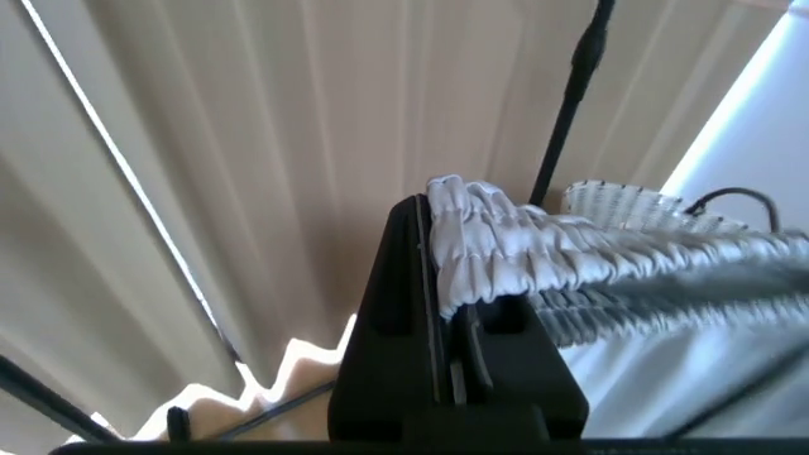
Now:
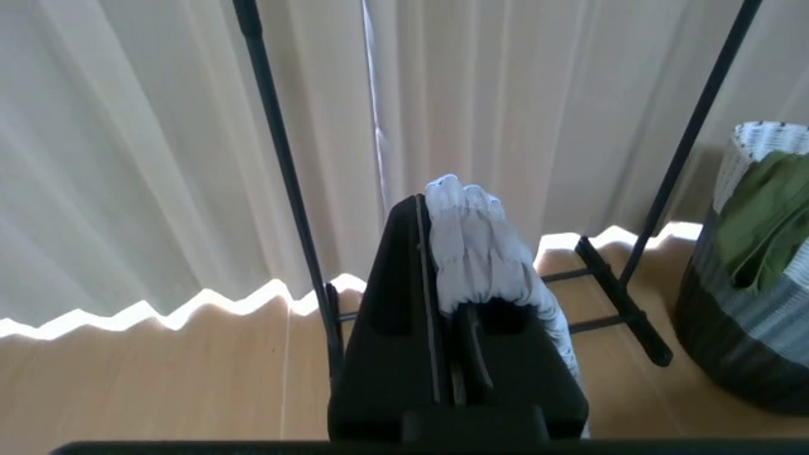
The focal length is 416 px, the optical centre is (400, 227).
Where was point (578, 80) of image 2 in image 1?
[413, 160]
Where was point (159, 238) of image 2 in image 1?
out of view
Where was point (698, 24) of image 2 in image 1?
[522, 96]
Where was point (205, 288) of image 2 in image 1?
out of view
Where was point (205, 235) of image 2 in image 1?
out of view
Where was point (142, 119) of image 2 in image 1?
out of view
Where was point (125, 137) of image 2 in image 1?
out of view
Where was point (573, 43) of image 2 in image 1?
[400, 135]
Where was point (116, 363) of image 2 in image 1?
out of view
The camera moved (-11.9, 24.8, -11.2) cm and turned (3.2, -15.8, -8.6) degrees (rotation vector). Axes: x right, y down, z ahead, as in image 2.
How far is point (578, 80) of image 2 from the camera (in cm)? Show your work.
Same point in image 1: (413, 160)
Lens distortion: small
Corrected for the turn = (413, 160) rotated by (-3.2, 15.8, 8.6) degrees = (540, 193)
Parallax in y = 193 - 80 = 113 px
Pixels from centre = 193 - 227 = -34 px
Depth = (focal length · move down - pixels from centre · move ahead) / parallax = (416 · 24.8 - (-34) · (-11.2)) / 113 = (10316.8 - 380.8) / 113 = 9936 / 113 = 87.9 cm
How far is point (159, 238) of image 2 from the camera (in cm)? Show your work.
Same point in image 1: out of view, so can't triangulate
Depth ≈ 99.5 cm
